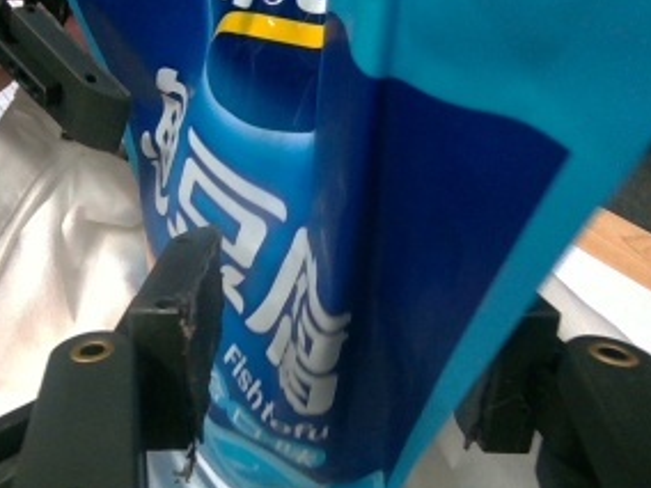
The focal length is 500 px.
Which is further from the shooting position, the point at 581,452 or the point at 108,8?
the point at 108,8

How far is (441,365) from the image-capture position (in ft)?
0.267

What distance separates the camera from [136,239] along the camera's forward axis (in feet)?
0.824

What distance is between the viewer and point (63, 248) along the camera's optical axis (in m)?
0.224

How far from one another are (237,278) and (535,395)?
0.058 metres

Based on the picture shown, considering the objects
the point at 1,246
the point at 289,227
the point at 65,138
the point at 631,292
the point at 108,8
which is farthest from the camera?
the point at 631,292

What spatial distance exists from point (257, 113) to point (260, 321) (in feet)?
0.158

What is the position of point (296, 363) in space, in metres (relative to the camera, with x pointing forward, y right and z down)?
(0.111, -0.007, 0.027)

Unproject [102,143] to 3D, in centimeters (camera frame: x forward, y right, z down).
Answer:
(13.8, -6.5, -2.9)

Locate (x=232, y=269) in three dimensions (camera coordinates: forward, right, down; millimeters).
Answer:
(104, -20, 5)

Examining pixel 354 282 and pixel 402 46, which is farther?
pixel 354 282

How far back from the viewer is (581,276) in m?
0.335

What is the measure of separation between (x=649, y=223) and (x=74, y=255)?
149.5 centimetres

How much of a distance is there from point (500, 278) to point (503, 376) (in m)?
0.022

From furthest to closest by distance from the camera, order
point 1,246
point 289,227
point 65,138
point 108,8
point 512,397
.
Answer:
1. point 65,138
2. point 1,246
3. point 108,8
4. point 289,227
5. point 512,397

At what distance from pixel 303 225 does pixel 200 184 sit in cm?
2.7

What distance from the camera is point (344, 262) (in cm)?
8.8

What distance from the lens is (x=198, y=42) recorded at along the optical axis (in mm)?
124

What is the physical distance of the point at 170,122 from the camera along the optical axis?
153 mm

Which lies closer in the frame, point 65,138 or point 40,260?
point 40,260

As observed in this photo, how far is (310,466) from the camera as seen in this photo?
12.8cm

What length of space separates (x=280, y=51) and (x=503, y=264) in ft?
0.204

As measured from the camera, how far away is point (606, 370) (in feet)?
0.231
